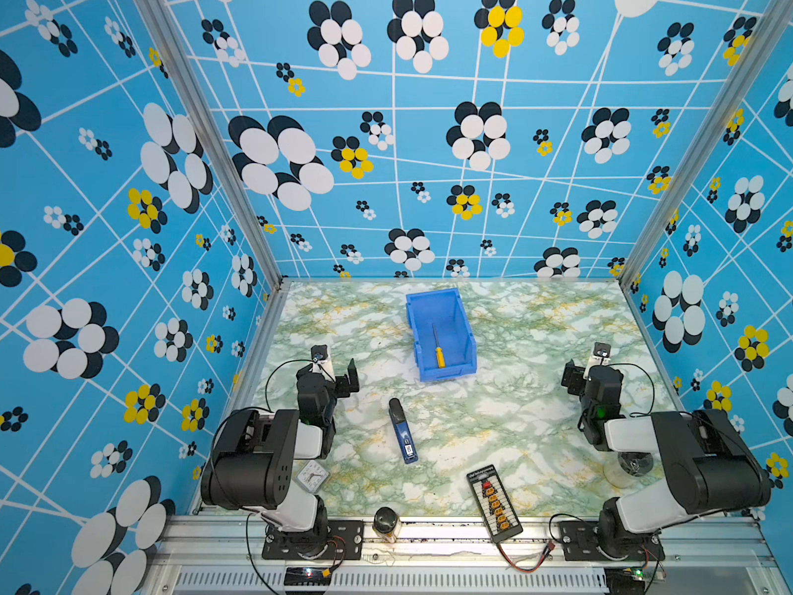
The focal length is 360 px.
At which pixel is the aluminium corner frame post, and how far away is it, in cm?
(155, 13), 69.0 cm
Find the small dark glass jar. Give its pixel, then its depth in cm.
(386, 521), 67.8 cm
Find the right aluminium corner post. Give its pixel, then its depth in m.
(779, 15), 0.687 m
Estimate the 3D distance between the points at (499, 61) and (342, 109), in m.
0.37
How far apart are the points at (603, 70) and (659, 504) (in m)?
0.86
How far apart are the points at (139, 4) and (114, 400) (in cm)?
73.0
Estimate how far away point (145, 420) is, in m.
0.71
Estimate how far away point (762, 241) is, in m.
0.76
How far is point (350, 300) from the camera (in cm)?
117.0
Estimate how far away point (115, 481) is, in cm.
65.1
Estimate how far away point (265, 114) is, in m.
0.87
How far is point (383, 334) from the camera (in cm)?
108.8
